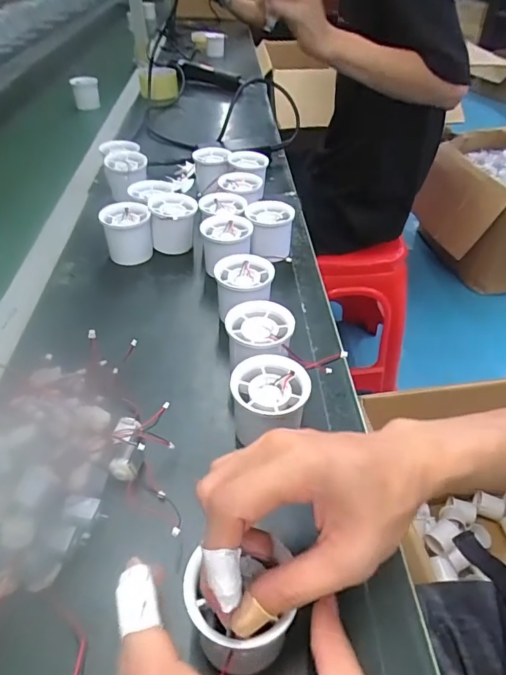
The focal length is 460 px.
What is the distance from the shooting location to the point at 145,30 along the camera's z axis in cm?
121.1

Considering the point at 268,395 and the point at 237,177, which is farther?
the point at 237,177

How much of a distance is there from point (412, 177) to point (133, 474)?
0.838 meters

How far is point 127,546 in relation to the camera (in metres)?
0.293

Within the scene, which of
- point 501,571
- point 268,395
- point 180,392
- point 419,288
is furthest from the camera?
point 419,288

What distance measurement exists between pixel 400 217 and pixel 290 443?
90.5 centimetres

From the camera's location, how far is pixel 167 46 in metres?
1.352

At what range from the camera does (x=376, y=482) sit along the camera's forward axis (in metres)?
0.218

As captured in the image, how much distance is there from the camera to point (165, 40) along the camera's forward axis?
133.5cm

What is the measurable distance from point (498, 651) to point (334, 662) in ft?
0.824

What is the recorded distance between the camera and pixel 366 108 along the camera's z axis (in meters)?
0.799

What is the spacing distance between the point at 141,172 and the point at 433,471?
0.544m

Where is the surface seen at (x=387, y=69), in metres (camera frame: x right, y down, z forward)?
(0.205, -0.408, 0.699)

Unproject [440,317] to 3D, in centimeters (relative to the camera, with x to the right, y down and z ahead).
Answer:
(71.4, -7.5, 174.4)

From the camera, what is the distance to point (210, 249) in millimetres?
495

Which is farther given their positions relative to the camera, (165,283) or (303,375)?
(165,283)

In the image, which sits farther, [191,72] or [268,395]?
[191,72]

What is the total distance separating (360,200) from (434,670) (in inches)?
34.35

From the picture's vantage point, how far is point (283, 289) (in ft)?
1.632

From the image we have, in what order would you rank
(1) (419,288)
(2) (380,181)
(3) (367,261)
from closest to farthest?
(2) (380,181) < (3) (367,261) < (1) (419,288)

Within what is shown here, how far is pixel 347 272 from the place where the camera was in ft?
3.546

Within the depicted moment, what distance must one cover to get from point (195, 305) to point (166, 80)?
0.772m

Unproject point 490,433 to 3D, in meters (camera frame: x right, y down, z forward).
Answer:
(0.142, 0.058, 0.275)
